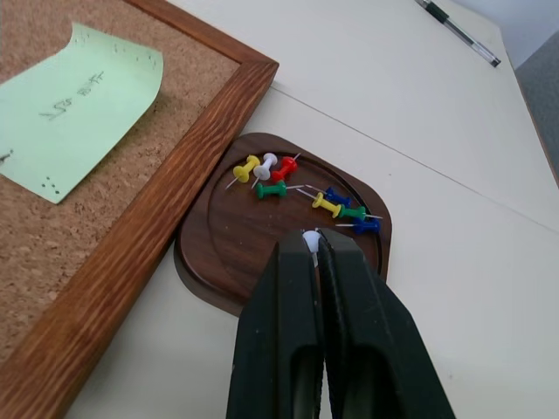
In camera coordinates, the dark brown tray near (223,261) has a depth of 13.7 centimetres.
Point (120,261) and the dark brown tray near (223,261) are 3.8 centimetres apart.
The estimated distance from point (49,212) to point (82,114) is 4.9 centimetres.
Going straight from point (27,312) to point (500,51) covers 61.7 centimetres.
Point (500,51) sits 49.2 centimetres from the camera.
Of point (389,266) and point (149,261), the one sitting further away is point (389,266).
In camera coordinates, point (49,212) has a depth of 11.8 centimetres.
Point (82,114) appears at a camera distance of 14.3 centimetres.
